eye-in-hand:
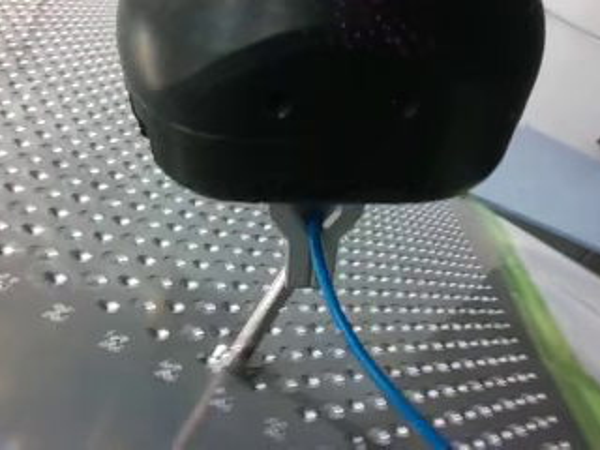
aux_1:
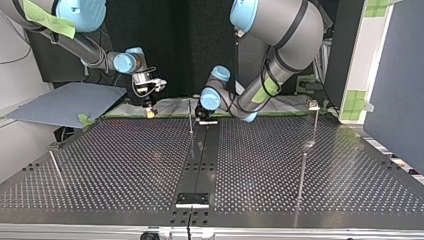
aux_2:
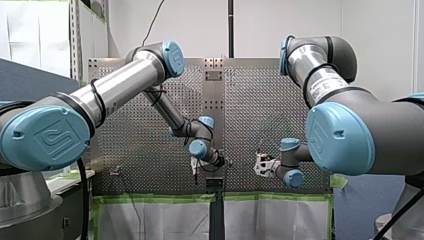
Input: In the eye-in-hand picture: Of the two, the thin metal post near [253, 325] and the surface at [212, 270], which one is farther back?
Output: the surface at [212, 270]
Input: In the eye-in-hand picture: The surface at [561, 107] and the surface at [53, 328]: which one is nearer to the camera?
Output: the surface at [53, 328]
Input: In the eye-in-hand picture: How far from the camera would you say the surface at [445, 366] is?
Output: approx. 0.298 m
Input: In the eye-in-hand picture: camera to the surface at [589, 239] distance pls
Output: approx. 0.861 m
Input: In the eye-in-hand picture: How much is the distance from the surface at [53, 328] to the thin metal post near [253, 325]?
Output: approx. 0.067 m
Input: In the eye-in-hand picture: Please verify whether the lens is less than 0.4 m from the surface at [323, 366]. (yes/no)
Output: yes
